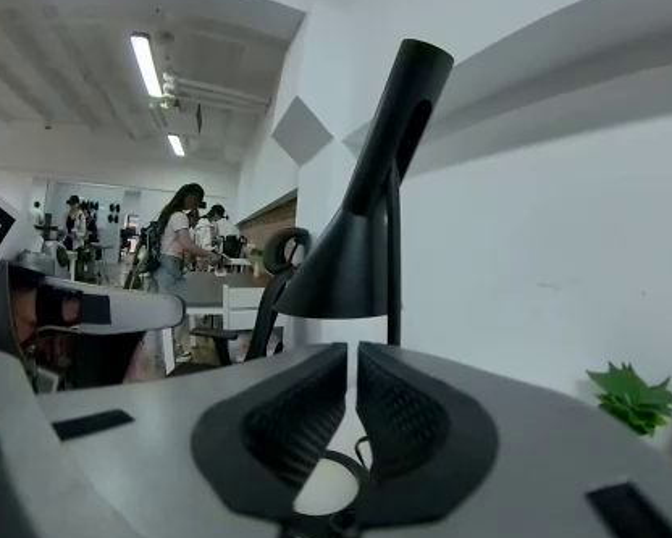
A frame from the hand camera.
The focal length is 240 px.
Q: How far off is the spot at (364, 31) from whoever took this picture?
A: Maybe 616 millimeters.
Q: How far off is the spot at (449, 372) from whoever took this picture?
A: Maybe 83 millimeters.
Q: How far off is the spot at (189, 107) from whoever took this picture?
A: Maybe 2827 millimeters.
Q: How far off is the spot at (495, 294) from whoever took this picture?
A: Maybe 478 millimeters.
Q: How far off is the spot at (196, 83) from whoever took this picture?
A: Maybe 2095 millimeters.
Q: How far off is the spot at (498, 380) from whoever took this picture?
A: Maybe 72 millimeters.
